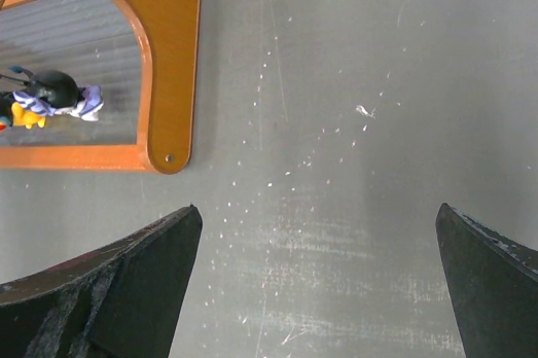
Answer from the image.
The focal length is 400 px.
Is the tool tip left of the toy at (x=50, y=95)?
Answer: no
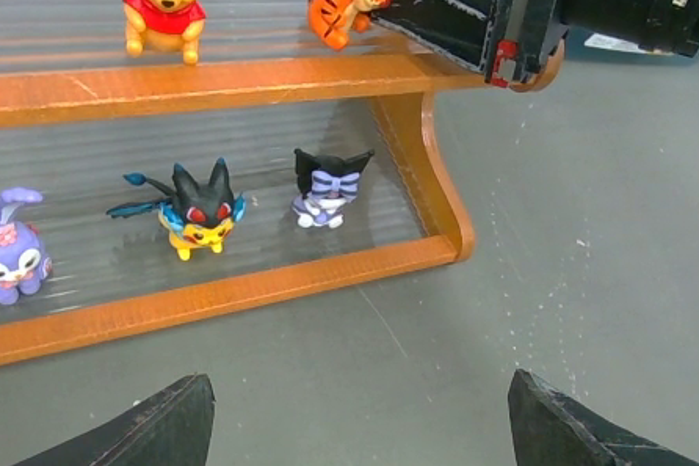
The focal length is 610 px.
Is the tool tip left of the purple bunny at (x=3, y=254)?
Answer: no
